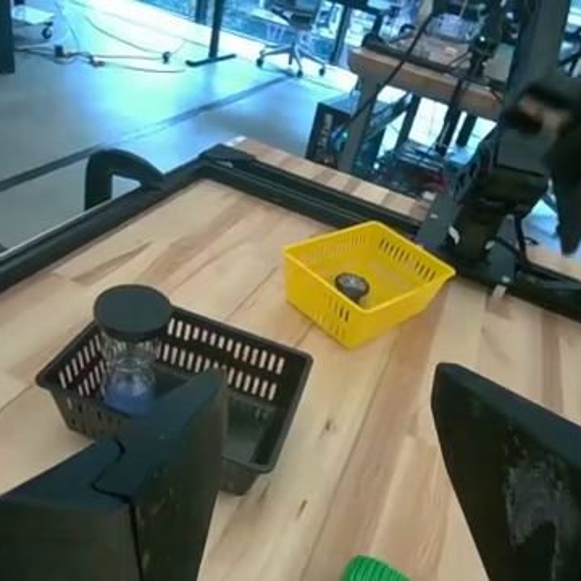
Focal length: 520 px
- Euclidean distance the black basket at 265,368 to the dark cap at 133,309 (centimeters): 12.2
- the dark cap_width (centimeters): 4.5
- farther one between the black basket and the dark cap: black basket
